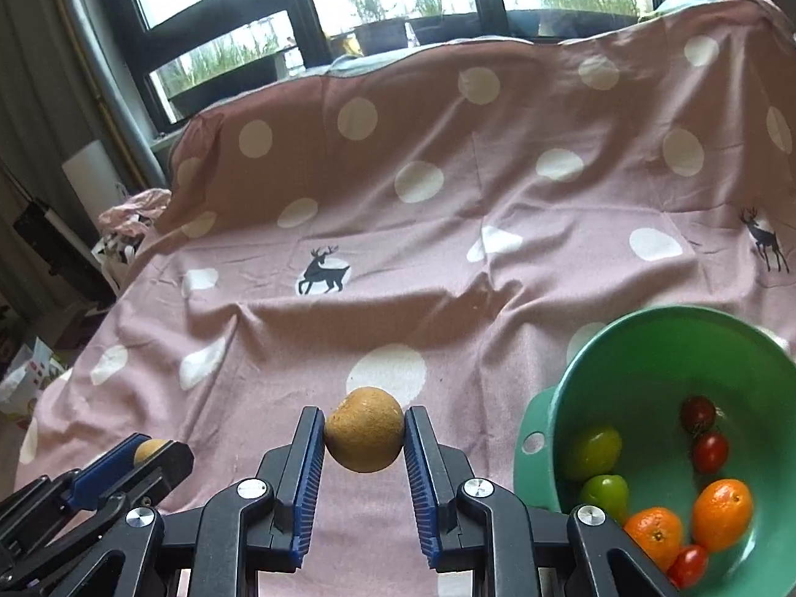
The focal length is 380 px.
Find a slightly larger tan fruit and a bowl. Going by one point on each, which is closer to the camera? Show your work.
Slightly larger tan fruit: pixel (365, 429), depth ≈ 11.2 cm
Bowl: pixel (631, 380), depth ≈ 21.2 cm
Comparison: 11.2 < 21.2
Closer to the camera: slightly larger tan fruit
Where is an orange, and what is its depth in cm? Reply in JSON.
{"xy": [655, 529], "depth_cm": 13.6}
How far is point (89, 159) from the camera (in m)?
0.858
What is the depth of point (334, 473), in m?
0.263
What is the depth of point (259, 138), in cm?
58.7
